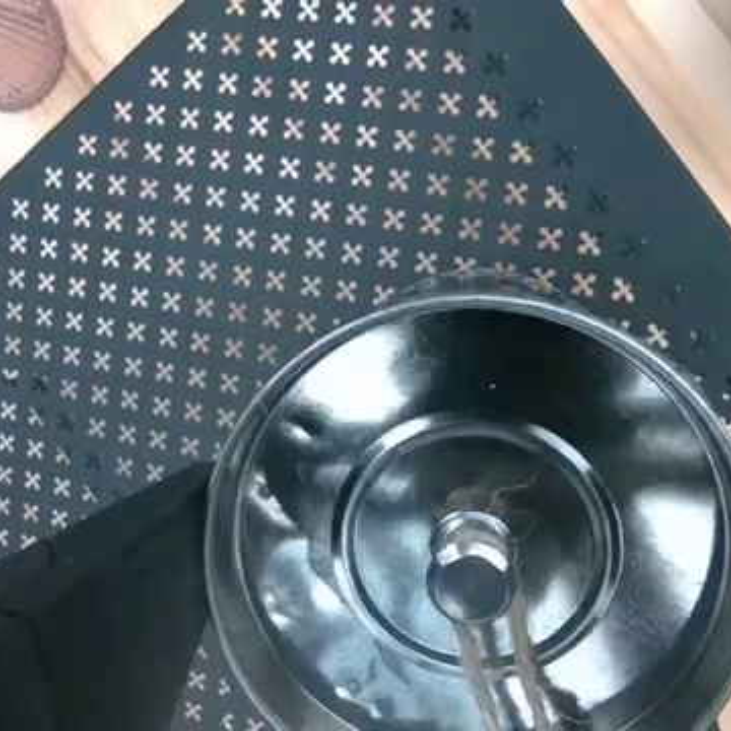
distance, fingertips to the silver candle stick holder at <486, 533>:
2 cm
